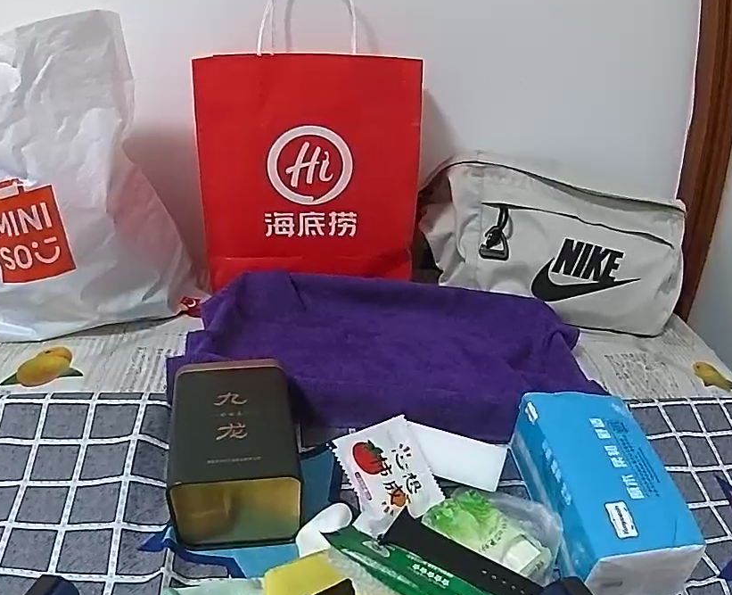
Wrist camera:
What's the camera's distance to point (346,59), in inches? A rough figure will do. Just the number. 20
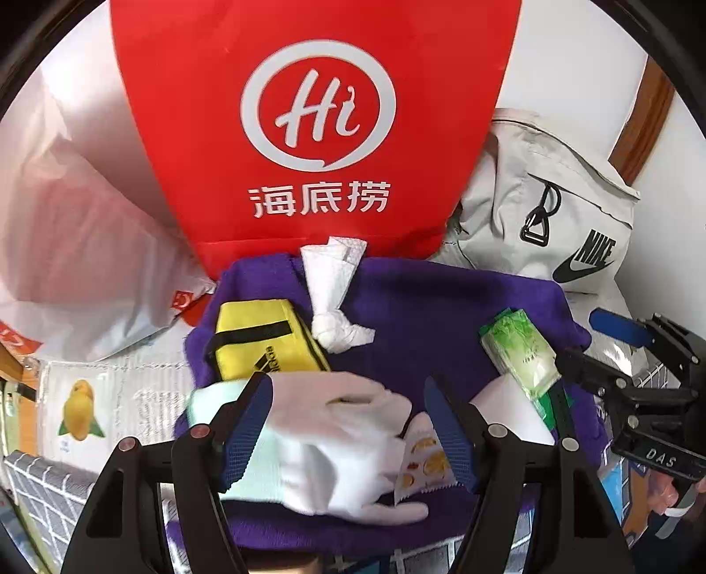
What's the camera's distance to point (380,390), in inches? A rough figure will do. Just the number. 6
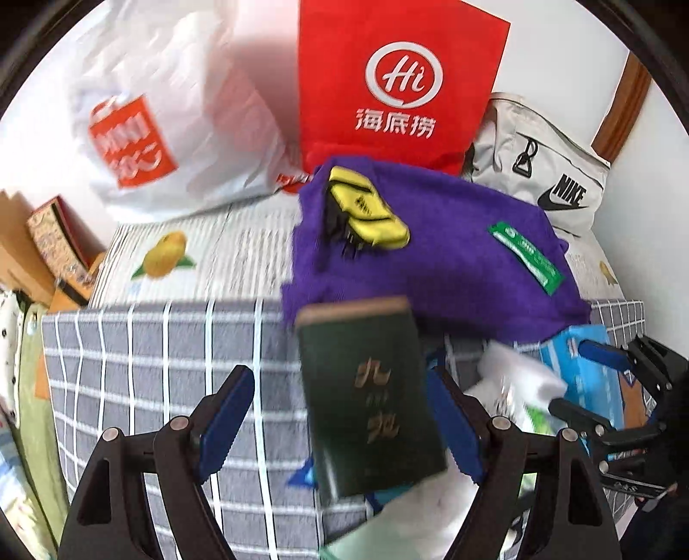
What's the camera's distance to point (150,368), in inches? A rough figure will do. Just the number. 7
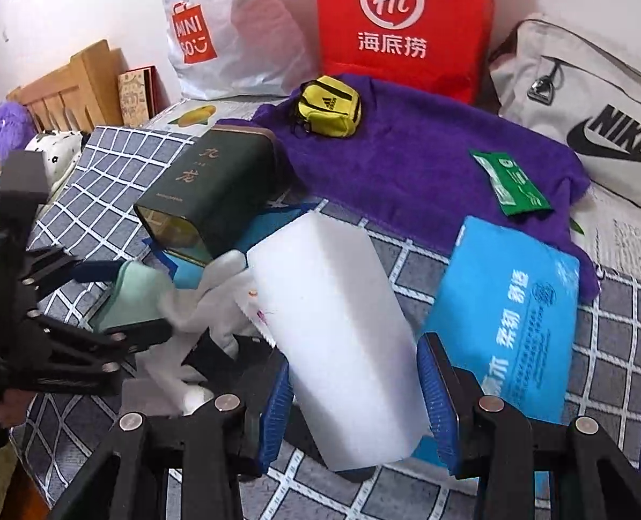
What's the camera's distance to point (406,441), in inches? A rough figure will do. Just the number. 3
